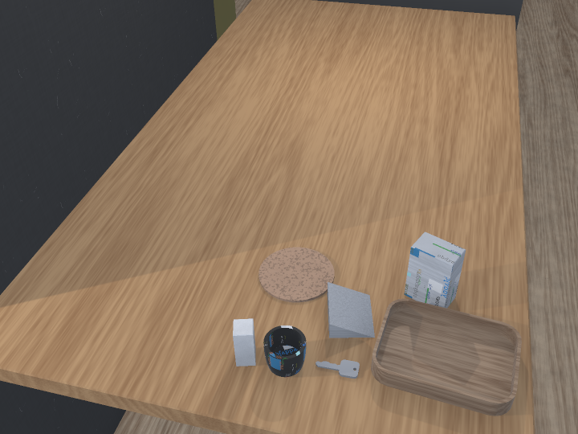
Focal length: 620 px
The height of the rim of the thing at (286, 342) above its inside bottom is 30 mm.
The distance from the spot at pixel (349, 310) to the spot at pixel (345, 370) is 86 mm.
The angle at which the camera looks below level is 39°.
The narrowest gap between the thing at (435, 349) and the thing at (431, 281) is 10 mm.
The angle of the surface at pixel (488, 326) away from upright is 0°.
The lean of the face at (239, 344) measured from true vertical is 0°.
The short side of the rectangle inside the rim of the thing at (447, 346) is 111 mm.
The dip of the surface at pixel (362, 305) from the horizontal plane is 24°.
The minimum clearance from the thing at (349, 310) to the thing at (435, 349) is 6 mm.
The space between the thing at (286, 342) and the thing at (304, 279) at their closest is 74 mm.
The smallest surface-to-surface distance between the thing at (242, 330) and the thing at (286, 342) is 11 mm.
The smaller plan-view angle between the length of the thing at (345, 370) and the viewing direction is 76°.
